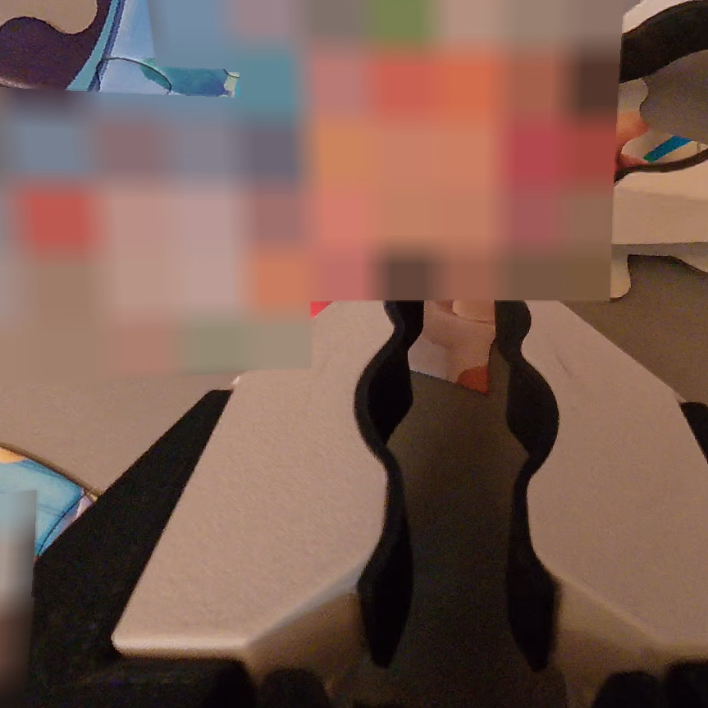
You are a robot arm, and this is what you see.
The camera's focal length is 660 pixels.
i need the depth for the surface at (692, 607) -> 6 centimetres
The surface at (261, 696) is how far from the camera? -> 6 centimetres
what depth is the surface at (525, 555) at -> 7 centimetres
which of the surface at (408, 491) and the surface at (323, 472) does the camera see from farther away -> the surface at (408, 491)
